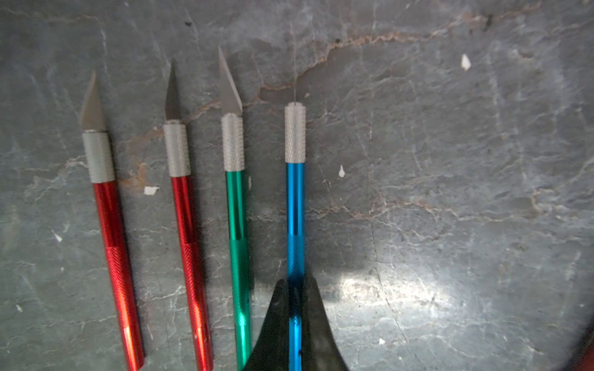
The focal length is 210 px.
Let me know the depth of point <126, 57>. Reply in plain English. Answer: Relative to the camera, point <126, 57> sits at a depth of 8.5 centimetres.
Point <269, 317> vs point <90, 195>, which is nearer the lens? Reply in plain English. Answer: Of point <269, 317> and point <90, 195>, nearest the camera position is point <269, 317>.
Depth difference? point <54, 278> vs. point <370, 160>. Reply in plain English. Answer: Taking point <370, 160> as the reference, point <54, 278> is farther away by 2.4 centimetres.
What's the camera's distance to point <350, 56>? Reply in plain English. Answer: Point <350, 56> has a depth from the camera of 7.8 centimetres.
How far off is point <273, 156> from whoever took this picture? Reply in plain English. Answer: Along the camera's viewing axis, point <273, 156> is 8.7 centimetres out.
